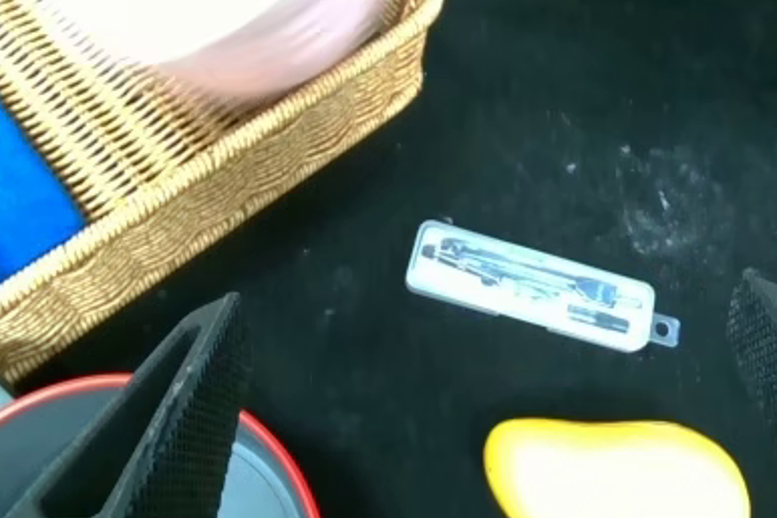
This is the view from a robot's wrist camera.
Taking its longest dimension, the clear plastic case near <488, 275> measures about 14.6 centimeters.
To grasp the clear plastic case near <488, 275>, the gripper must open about 3.6 centimeters.
